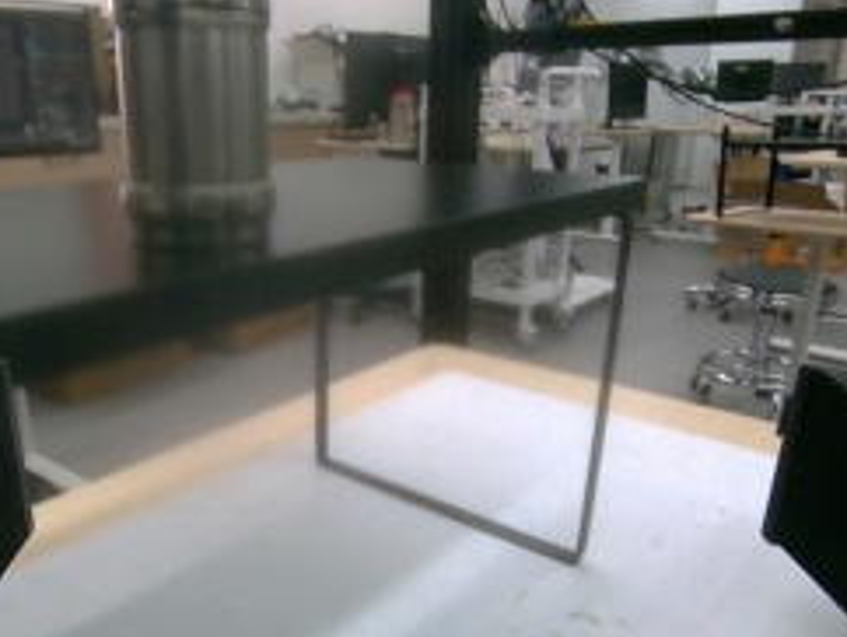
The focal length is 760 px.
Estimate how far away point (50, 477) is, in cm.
179.5
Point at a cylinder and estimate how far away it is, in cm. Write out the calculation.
Pixel: (194, 99)
Opposite edges: (122, 110), (266, 108)
Size in the image = √((266 − 122)² + (110 − 108)²) = 144 px
Real size ≈ 3.7 cm
Depth = focal length × real size ÷ size in the image = 760 × 3.7 ÷ 144 = 19.5 cm
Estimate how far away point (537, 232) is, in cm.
30.5
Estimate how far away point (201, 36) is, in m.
0.186
